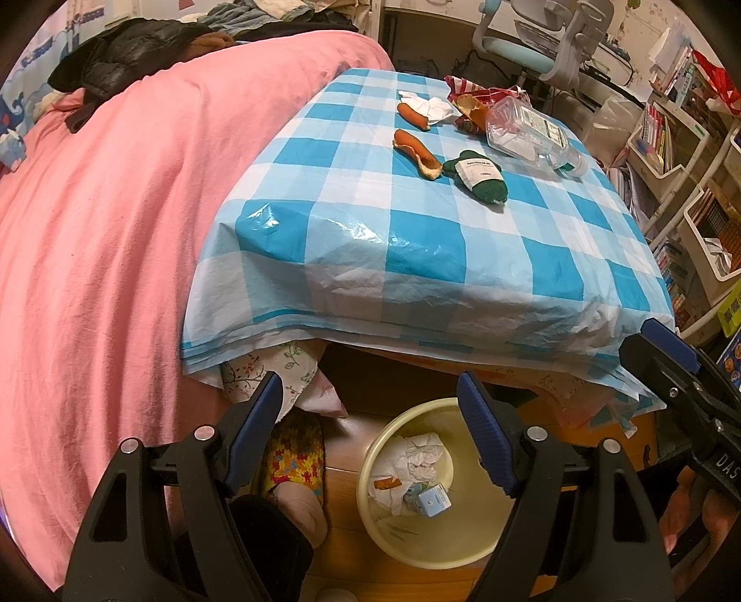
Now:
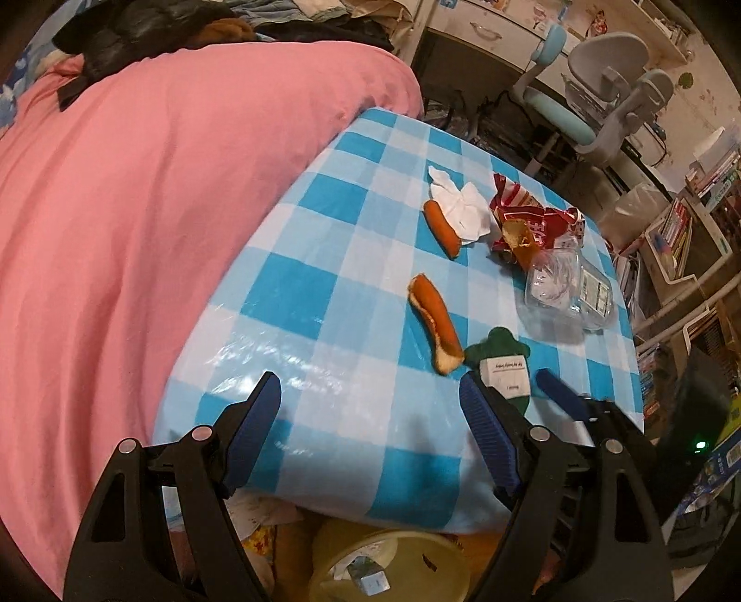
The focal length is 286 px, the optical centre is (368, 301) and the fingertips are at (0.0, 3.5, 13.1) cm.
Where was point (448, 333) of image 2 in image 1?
[426, 154]
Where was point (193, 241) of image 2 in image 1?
[233, 141]
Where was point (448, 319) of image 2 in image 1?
[425, 148]
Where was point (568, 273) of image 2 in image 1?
[513, 115]
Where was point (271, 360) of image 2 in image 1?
[299, 179]
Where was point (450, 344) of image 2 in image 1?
[429, 159]
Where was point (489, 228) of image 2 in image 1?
[451, 113]
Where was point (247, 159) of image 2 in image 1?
[262, 100]
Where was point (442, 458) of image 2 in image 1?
[442, 221]
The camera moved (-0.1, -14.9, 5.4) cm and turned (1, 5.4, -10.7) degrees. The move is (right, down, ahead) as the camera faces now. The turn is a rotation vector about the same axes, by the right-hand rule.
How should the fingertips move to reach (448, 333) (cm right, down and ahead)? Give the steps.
Match in image 1: (426, 154)
Lens distortion: too large to triangulate
Depth by eye ≈ 19.6 cm
Right of the camera ≈ 5.6 cm
Down from the camera ≈ 2.3 cm
From the fingertips = (right, down, depth) - fingertips = (5.6, 2.3, 19.6) - (0.0, 3.5, 13.1) = (5.6, -1.2, 6.5) cm
Would the fingertips close on that exact spot? no
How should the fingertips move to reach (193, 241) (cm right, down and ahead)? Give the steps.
Match in image 1: (233, 141)
Lens distortion: too large to triangulate
Depth by eye ≈ 18.2 cm
Right of the camera ≈ -13.2 cm
Down from the camera ≈ -4.5 cm
From the fingertips = (right, down, depth) - fingertips = (-13.2, -4.5, 18.2) - (0.0, 3.5, 13.1) = (-13.2, -8.0, 5.1) cm
Would the fingertips close on that exact spot? no
